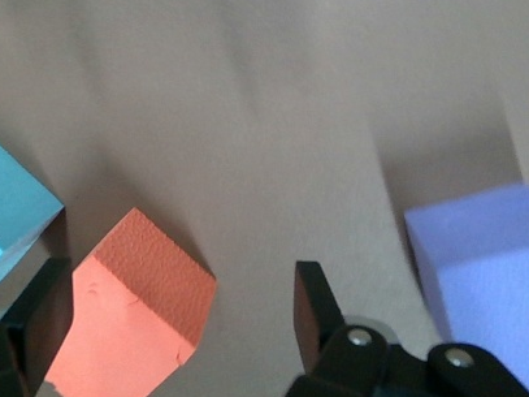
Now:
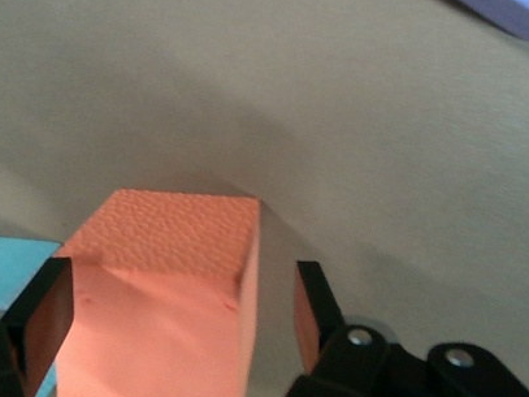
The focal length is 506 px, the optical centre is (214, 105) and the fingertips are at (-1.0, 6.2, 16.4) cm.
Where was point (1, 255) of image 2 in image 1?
[23, 190]
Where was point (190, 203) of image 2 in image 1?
[177, 257]
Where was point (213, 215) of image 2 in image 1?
[190, 278]
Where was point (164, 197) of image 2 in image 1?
[162, 238]
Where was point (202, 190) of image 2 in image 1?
[186, 248]
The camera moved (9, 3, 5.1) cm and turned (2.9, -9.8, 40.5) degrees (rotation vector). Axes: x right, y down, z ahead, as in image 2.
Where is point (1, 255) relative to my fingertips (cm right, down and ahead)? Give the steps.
Same point in image 1: (23, 190)
Lens distortion: small
Corrected for the turn = (23, 190) rotated by (-2.9, 9.8, -40.5) degrees = (214, 284)
Shift in x = 214 - 1 = 213 px
Pixels from centre = 214 - 214 = 0 px
Depth = (focal length × move right - pixels from centre × move ahead) / shift = (506 × 9 - 0 × 5.1) / 213 = (4554 - 0) / 213 = 4554 / 213 = 21.4 cm
Right of the camera = (x - centre x) × depth / focal length = (1 - 214) × 21.4 / 506 = -9.0 cm
Down from the camera = (y - centre y) × depth / focal length = (255 - 105) × 21.4 / 506 = 6.3 cm
Offset = (right, down, depth) - fingertips = (-9.0, 6.3, 21.4) - (-1.0, 6.2, 16.4) = (-8.0, 0.1, 5.0) cm
Between the fingers? no
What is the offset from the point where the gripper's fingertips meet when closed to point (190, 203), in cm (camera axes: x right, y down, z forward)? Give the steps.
Same point in image 1: (177, 257)
Lens distortion: small
Corrected for the turn = (177, 257) rotated by (-2.9, 9.8, -40.5) degrees = (378, 244)
Shift in x = 378 - 190 = 188 px
Pixels from centre = 378 - 214 = 164 px
Depth = (focal length × move right - pixels from centre × move ahead) / shift = (506 × 9 - 164 × 5.1) / 188 = (4554 - 836.4) / 188 = 3717.6 / 188 = 19.8 cm
Right of the camera = (x - centre x) × depth / focal length = (190 - 214) × 19.8 / 506 = -0.9 cm
Down from the camera = (y - centre y) × depth / focal length = (203 - 105) × 19.8 / 506 = 3.8 cm
Offset = (right, down, depth) - fingertips = (-0.9, 3.8, 19.8) - (-1.0, 6.2, 16.4) = (0.1, -2.4, 3.4) cm
Between the fingers? no
